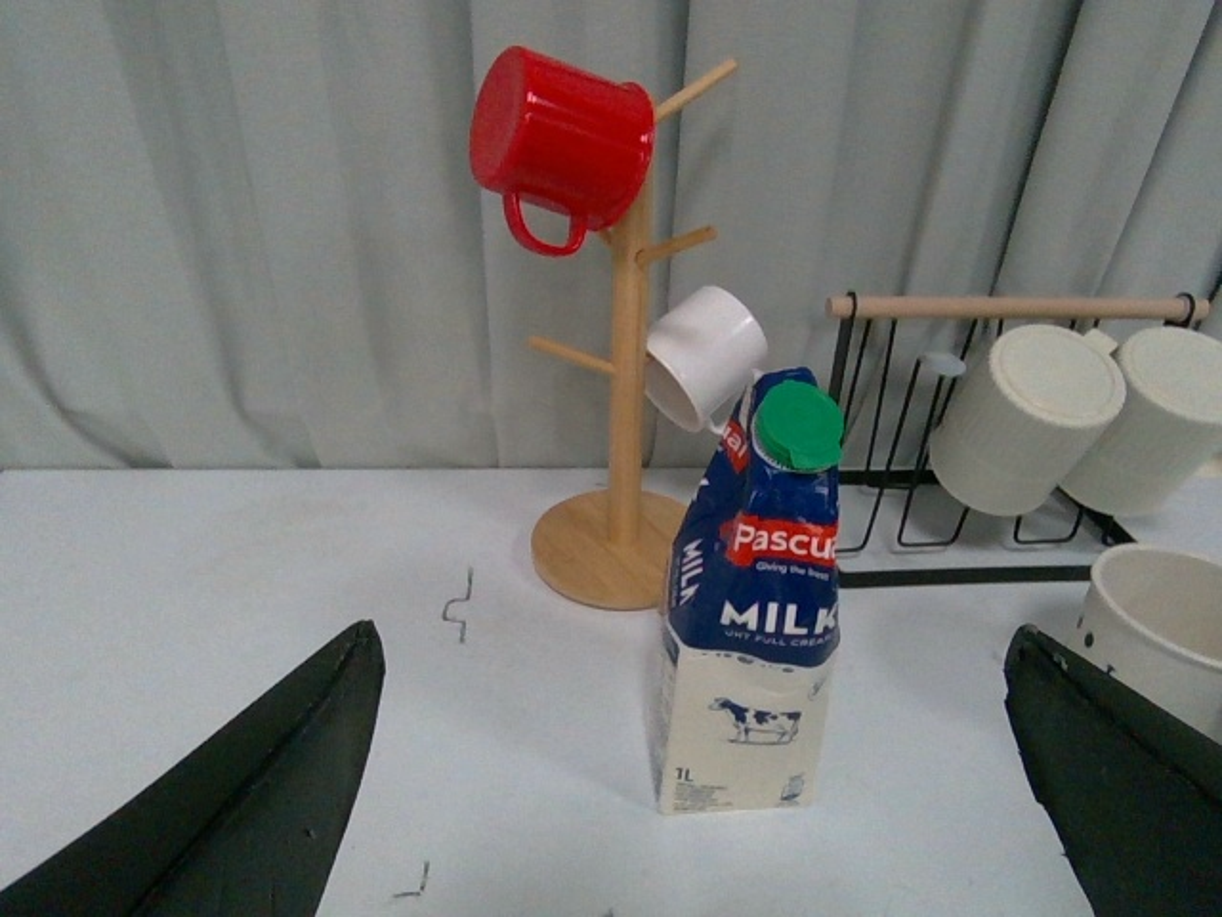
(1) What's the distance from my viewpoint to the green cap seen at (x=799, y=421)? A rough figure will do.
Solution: 0.26 meters
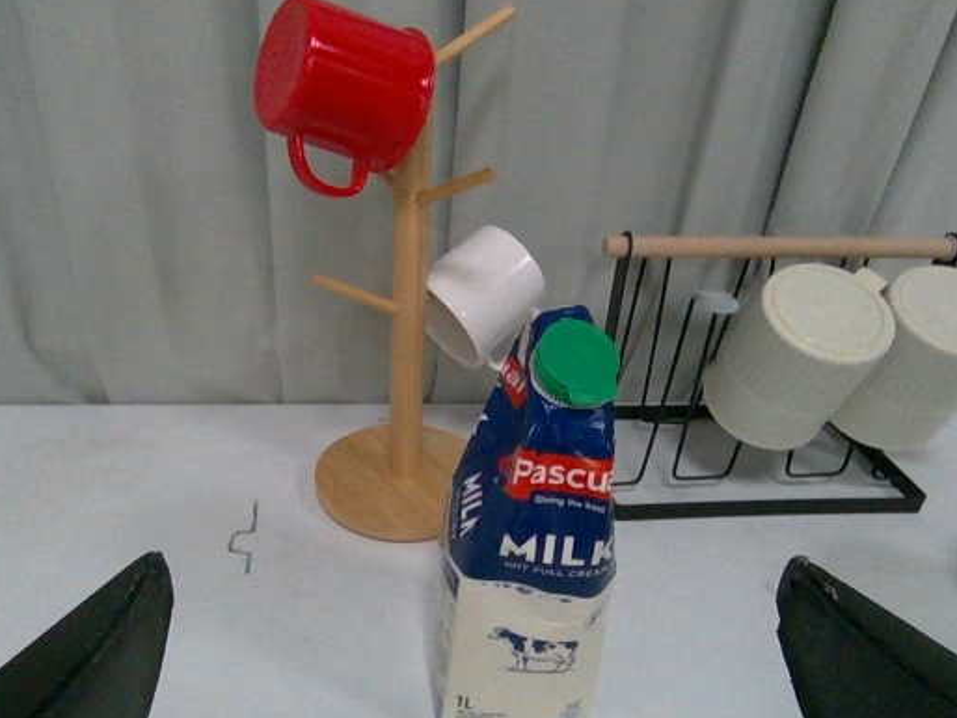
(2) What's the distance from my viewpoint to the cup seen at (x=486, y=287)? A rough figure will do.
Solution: 0.46 meters
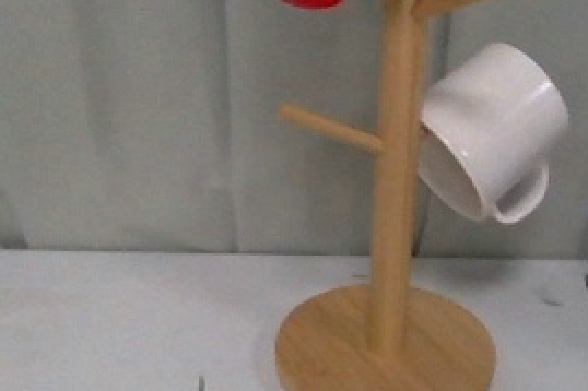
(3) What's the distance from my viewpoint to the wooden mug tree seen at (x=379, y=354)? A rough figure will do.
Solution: 0.49 meters
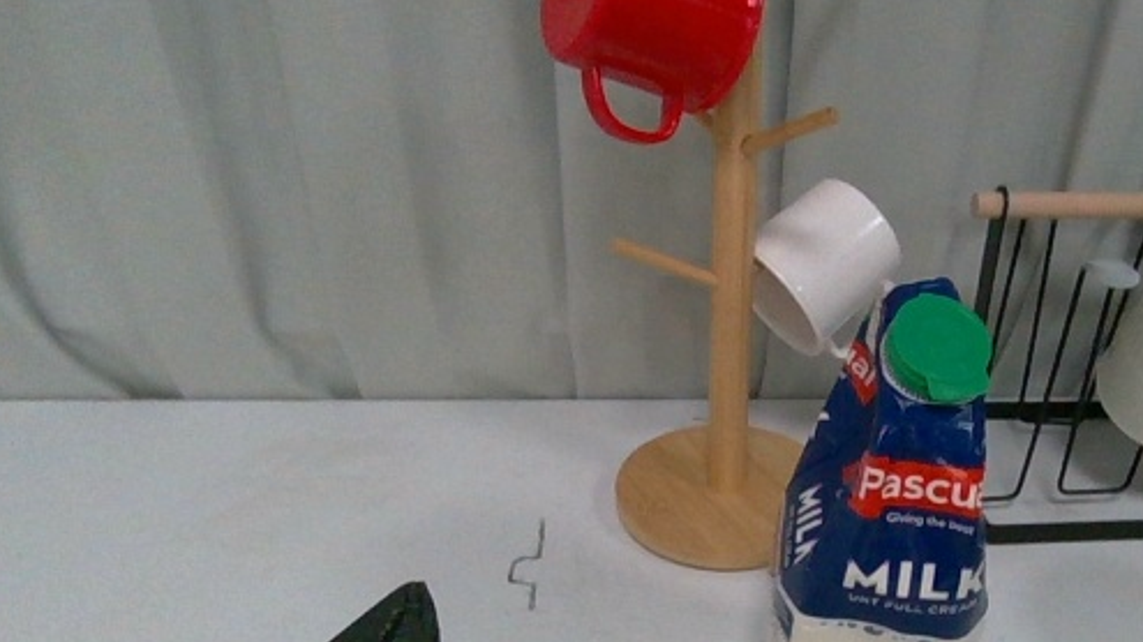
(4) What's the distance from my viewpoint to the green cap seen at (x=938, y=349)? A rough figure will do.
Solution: 0.26 meters
